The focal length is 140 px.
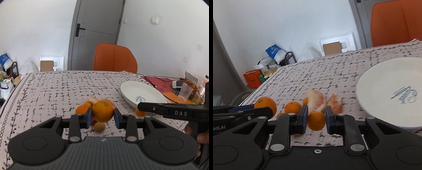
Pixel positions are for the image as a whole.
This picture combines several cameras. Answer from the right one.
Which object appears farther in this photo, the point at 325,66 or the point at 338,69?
the point at 325,66

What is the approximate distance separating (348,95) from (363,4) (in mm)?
1491

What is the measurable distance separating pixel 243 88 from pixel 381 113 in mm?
2950

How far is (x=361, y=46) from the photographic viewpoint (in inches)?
64.60

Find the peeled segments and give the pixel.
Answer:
(316, 101)

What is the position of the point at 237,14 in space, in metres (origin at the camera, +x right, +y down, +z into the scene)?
(-1.439, -1.232, 1.871)

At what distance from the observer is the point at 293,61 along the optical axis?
2.064 meters

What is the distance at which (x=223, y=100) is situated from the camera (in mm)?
2226

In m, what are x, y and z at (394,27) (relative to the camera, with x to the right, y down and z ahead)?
(0.414, -0.304, 0.601)

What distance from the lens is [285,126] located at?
0.262 ft

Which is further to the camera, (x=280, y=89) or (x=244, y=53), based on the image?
(x=244, y=53)

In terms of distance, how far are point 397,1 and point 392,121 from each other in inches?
29.72

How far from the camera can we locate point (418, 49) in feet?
1.103

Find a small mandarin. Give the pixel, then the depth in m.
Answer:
[316, 121], 0.125 m

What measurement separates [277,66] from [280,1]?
100.8 centimetres

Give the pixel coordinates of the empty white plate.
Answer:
[407,79]

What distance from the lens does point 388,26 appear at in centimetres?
60.0

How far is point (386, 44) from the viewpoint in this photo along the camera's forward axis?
61.3 centimetres

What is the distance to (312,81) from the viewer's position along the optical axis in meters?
0.411

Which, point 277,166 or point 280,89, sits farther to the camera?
point 280,89
